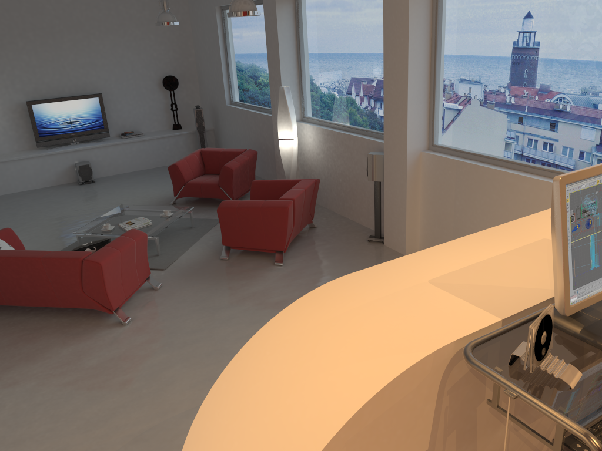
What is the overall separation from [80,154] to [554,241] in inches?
399

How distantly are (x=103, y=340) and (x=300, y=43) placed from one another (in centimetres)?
502

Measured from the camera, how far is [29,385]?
4177 mm

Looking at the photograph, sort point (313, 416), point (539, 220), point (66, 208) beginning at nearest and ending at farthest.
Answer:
point (313, 416) → point (539, 220) → point (66, 208)

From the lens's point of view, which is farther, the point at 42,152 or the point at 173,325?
the point at 42,152

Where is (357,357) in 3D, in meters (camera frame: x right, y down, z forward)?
(0.15, 0.36, 1.42)

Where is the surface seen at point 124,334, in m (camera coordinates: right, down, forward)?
(-1.62, 1.01, 4.81)

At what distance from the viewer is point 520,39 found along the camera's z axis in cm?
449

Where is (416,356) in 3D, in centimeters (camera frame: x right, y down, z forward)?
(30, 34, 136)

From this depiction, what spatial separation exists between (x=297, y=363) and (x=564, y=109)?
149 inches

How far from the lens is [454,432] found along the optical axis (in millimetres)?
1520

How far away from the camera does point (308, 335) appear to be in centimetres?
156

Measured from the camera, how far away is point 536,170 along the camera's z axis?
462cm

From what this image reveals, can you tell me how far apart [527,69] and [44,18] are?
8.80 meters

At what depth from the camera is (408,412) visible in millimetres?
1388

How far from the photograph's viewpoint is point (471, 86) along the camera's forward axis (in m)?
5.07

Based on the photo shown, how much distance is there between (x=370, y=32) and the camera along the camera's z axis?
20.4 ft

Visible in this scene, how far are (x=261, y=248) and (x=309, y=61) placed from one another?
3037 millimetres

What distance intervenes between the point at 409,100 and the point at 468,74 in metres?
0.64

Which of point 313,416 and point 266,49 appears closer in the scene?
point 313,416

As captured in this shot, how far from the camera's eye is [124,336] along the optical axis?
4.77 m

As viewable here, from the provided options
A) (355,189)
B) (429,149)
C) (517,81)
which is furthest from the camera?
(355,189)

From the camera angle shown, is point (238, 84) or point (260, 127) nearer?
point (260, 127)
